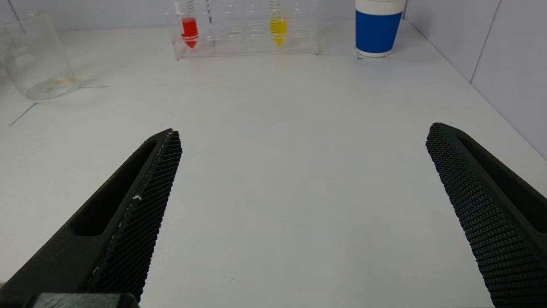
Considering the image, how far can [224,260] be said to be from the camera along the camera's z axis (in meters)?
0.25

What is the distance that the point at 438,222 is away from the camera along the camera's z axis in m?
0.26

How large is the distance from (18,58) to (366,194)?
0.45 m

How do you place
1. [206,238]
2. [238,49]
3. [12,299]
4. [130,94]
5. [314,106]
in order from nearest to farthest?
[12,299] < [206,238] < [314,106] < [130,94] < [238,49]

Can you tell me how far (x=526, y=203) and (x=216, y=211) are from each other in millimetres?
234

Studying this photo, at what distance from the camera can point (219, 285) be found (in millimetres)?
230

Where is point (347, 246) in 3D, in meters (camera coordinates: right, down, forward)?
(0.056, 0.071, 0.250)

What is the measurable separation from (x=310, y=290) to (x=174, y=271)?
9.9 cm

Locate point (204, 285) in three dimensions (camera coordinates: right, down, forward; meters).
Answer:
(-0.048, 0.092, 0.231)

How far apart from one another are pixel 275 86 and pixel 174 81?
0.15 meters

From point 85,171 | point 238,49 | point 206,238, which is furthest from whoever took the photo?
point 238,49

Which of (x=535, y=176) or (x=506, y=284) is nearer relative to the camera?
(x=506, y=284)

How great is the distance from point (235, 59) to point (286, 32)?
0.308ft

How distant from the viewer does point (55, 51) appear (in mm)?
439

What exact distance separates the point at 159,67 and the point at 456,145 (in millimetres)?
502

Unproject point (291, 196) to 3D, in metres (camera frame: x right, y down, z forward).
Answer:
(0.016, 0.038, 0.293)

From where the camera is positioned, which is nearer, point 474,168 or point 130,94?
point 474,168

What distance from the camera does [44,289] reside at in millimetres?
66

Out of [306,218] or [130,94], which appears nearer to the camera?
[306,218]

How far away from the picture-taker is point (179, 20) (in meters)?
0.52

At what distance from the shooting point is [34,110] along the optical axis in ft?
1.42

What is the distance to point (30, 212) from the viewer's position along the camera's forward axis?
0.29 meters

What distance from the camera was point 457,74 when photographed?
0.46m
